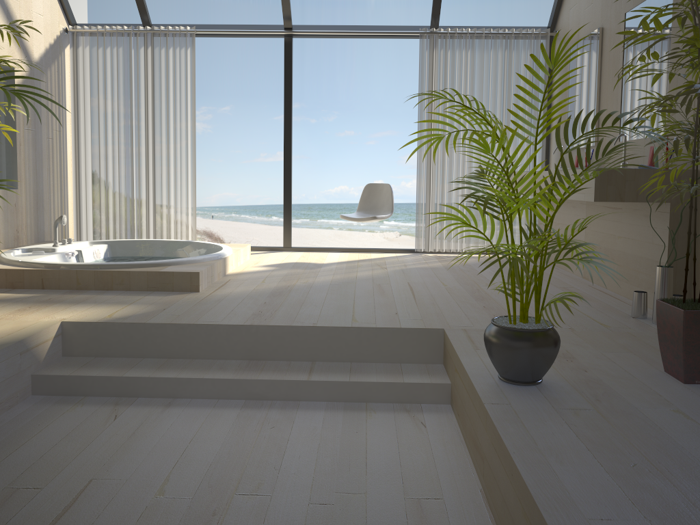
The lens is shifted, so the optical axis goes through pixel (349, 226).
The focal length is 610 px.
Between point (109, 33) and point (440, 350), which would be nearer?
point (440, 350)

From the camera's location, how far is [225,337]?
2.89m

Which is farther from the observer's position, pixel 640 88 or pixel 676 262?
pixel 640 88

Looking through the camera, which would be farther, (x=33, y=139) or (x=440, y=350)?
(x=33, y=139)

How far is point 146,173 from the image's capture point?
579cm

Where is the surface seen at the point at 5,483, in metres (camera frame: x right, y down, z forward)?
(-1.07, 0.80, 1.89)

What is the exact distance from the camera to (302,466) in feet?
6.65

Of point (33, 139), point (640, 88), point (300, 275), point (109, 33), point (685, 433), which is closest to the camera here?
point (685, 433)

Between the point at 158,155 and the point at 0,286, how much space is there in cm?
229

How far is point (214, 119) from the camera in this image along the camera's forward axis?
50.6ft

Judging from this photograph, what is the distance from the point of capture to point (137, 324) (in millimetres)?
2896

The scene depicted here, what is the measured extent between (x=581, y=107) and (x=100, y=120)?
169 inches

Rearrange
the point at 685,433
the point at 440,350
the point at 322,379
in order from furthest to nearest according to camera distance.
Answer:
1. the point at 440,350
2. the point at 322,379
3. the point at 685,433

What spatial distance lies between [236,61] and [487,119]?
14289 mm

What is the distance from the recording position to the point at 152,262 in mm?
3874

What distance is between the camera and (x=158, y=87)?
18.7 ft

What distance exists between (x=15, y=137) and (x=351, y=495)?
4357 mm

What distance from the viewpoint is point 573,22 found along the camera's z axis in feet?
16.8

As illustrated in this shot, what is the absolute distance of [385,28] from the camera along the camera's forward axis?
18.7 ft

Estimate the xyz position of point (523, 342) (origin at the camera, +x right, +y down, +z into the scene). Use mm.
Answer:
(573, 382, 1993)

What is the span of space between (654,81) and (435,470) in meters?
1.62

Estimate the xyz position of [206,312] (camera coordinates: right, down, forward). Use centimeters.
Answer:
(-74, 45, 314)

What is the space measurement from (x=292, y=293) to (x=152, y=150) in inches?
111
